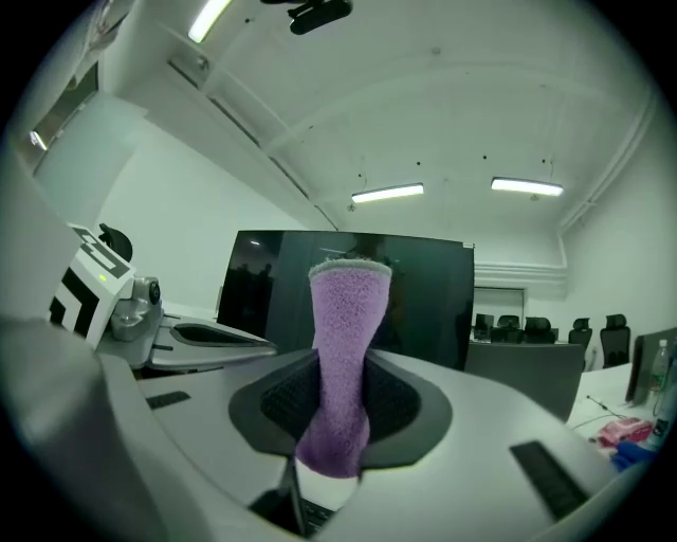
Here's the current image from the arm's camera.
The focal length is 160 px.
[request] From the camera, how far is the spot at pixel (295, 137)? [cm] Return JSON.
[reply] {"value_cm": 209.3}
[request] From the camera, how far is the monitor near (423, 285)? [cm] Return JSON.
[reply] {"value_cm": 28.5}
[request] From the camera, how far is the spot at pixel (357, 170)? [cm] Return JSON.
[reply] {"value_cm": 275.5}
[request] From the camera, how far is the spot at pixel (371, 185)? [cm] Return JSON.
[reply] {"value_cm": 303.3}
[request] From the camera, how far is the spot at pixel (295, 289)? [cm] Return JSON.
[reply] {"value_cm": 34.7}
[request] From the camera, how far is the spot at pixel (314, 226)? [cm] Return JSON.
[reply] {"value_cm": 372.7}
